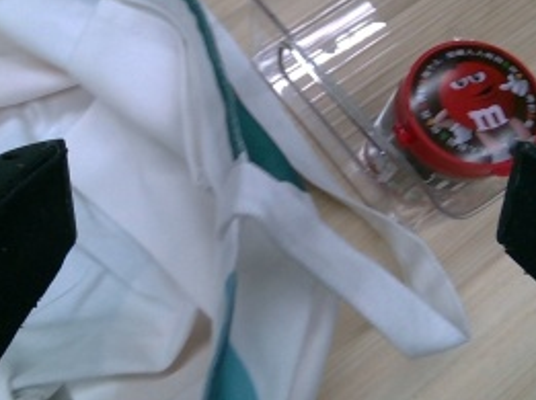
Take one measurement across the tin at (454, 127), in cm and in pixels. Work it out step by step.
Physical size ≈ 6.7 cm
Edge pixels: (419, 169), (513, 57)
Apparent size = sqrt((513 - 419)^2 + (169 - 57)^2) = 146 px
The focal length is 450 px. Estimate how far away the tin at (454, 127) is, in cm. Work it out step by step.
Depth = focal length * physical size / apparent size = 450 * 6.7 / 146 = 20.7 cm
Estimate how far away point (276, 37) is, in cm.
30.4
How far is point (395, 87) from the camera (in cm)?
29.1
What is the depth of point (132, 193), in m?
0.267
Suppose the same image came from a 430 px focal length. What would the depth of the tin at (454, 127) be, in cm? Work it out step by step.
Depth = focal length * physical size / apparent size = 430 * 6.7 / 146 = 19.7 cm
